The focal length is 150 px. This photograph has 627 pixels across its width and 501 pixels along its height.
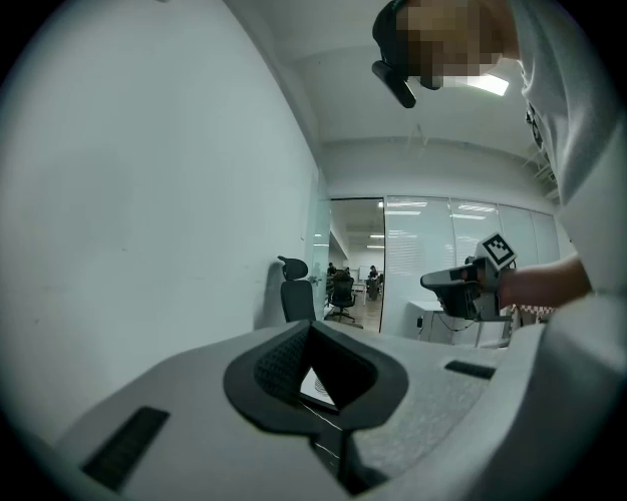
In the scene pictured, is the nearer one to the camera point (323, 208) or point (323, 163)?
point (323, 208)

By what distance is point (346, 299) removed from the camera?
3434 mm

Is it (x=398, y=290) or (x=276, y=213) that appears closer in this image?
(x=276, y=213)

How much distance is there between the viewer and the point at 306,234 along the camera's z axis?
1663 mm

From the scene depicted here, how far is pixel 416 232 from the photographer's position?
2.040 meters

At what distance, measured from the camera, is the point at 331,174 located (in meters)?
2.500

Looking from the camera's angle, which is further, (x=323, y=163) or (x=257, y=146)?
(x=323, y=163)

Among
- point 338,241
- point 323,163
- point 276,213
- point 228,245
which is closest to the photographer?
point 228,245

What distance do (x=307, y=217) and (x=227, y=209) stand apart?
1087mm

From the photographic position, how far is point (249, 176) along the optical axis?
29.72 inches

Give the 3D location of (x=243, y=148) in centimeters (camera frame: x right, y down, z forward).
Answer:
(-37.4, -54.5, 67.7)

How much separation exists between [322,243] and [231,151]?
1.592 meters

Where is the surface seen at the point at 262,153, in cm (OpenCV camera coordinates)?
(-32.2, -61.3, 83.5)

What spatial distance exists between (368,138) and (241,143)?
2.542 metres

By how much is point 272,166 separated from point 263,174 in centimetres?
13.8

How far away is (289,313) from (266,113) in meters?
1.303

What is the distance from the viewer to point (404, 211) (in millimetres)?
2125

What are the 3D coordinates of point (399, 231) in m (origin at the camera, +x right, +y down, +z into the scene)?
(1.309, -0.281, 2.117)

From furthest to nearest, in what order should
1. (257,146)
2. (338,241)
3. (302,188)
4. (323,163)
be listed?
(338,241) → (323,163) → (302,188) → (257,146)

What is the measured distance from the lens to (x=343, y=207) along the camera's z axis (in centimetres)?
323.8

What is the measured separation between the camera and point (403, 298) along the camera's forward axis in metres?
1.962

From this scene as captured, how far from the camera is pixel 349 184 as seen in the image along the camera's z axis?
2391mm

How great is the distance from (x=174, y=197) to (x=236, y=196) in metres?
0.313
